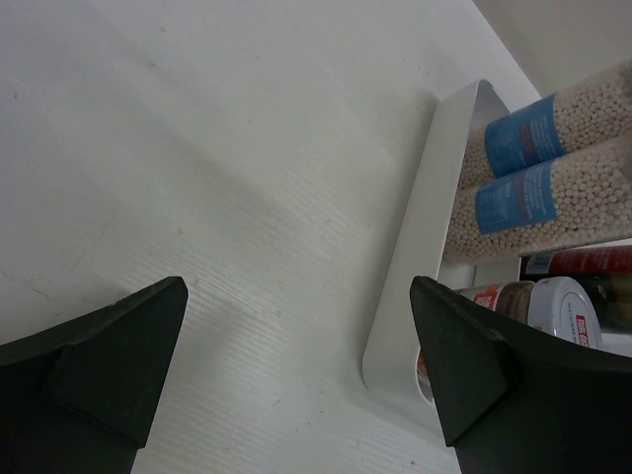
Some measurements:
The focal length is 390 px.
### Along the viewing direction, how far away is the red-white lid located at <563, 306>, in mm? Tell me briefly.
195 millimeters from the camera.

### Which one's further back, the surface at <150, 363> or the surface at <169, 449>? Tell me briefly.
It's the surface at <169, 449>.

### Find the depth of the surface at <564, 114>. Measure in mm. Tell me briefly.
255 millimeters, roughly.

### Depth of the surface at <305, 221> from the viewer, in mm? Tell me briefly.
Roughly 234 millimeters.

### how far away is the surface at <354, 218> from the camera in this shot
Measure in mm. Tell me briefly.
258 millimeters from the camera.

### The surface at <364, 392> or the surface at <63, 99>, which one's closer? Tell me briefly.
I'd say the surface at <63, 99>.

